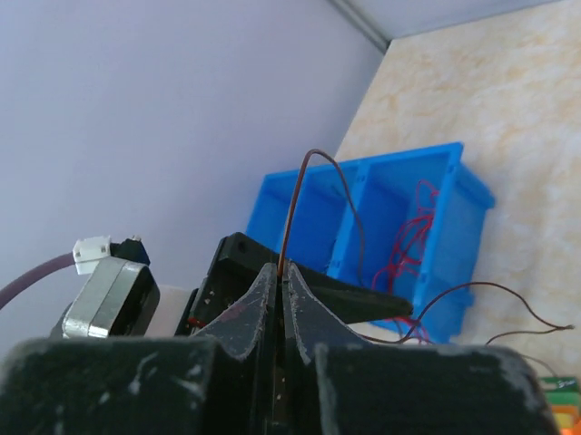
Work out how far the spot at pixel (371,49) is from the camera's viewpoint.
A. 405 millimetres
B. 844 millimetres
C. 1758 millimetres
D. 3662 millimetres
B.
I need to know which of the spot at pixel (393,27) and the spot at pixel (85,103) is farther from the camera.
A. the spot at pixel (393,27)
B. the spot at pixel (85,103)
A.
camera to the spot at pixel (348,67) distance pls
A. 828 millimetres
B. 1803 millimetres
A.
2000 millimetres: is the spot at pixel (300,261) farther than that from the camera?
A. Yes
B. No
B.
